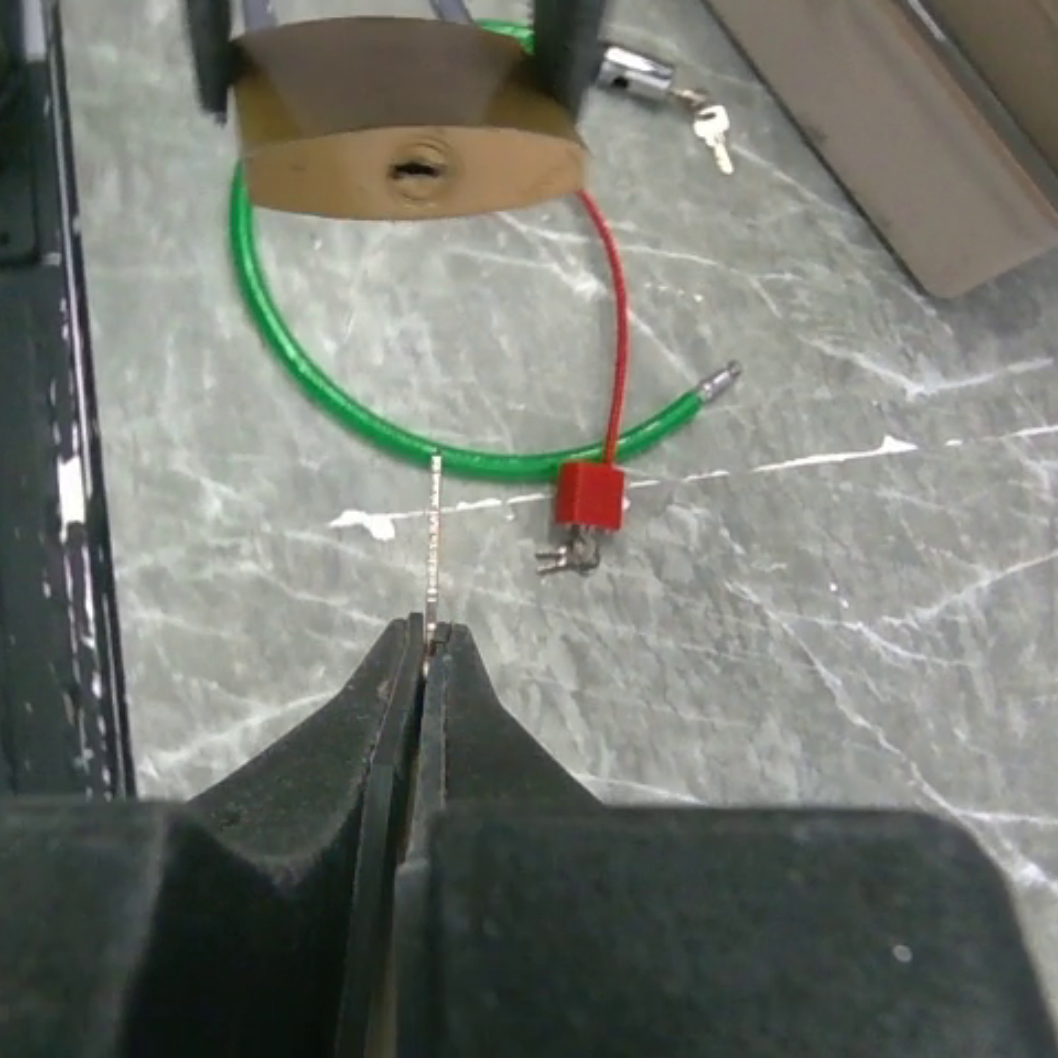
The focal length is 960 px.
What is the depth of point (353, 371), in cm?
49.0
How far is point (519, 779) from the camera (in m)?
0.086
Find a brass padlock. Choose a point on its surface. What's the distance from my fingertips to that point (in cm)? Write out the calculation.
Where the fingertips would meet: at (427, 645), depth ≈ 14.9 cm
Brass padlock: at (404, 126), depth ≈ 14.9 cm
Ahead = object depth - fingertip depth = 14.9 - 14.9 = 0.0 cm
Right of the fingertips ≈ -0.4 cm
Down from the fingertips ≈ -8.1 cm
Total distance = √(ahead² + right² + down²) = √(0.0² + (-0.4)² + (-8.1)²) = 8.1 cm
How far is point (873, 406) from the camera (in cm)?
53.5
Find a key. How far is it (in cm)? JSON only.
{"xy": [710, 120], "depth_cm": 55.7}
